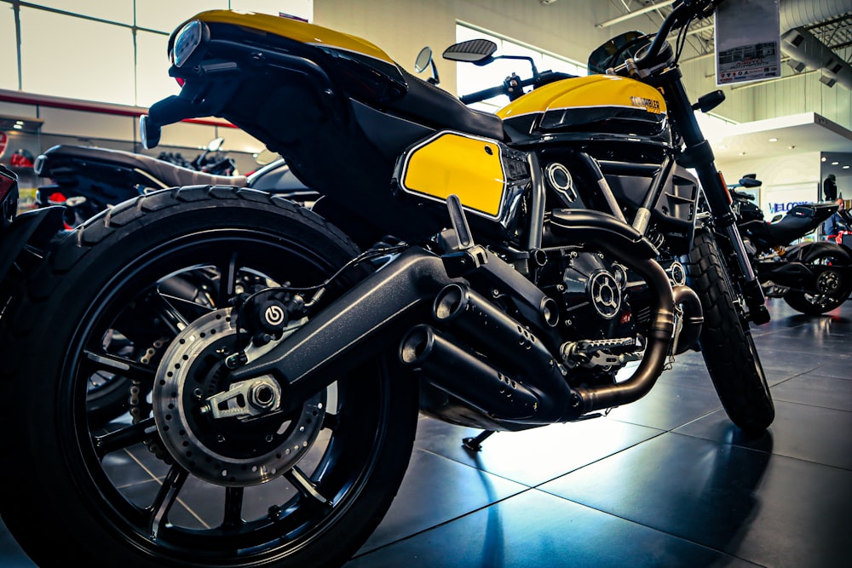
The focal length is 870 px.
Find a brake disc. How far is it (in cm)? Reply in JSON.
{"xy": [234, 427], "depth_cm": 127.6}
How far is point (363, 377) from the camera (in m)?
1.436
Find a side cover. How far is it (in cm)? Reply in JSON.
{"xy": [465, 173], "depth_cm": 148.1}
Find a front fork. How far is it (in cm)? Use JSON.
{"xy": [714, 192], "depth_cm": 211.7}
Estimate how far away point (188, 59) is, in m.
1.242
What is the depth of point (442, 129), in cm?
147.9
